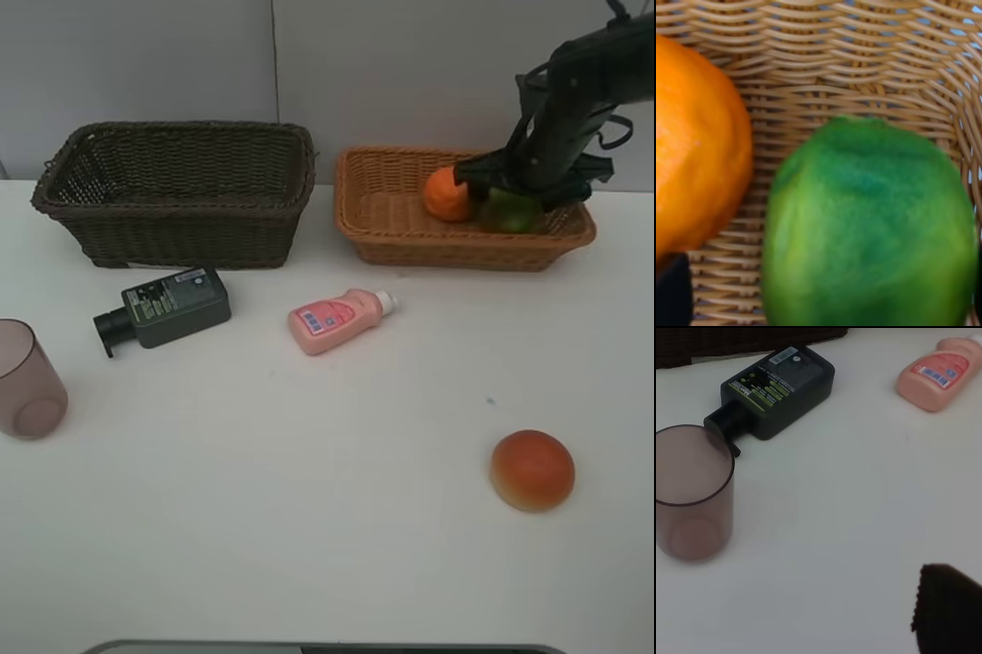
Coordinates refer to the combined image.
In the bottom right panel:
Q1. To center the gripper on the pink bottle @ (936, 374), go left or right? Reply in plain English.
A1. Should be right.

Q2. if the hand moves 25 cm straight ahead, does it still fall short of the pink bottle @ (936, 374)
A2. yep

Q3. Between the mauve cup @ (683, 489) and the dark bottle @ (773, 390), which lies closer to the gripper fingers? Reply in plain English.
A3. Closer one's the mauve cup.

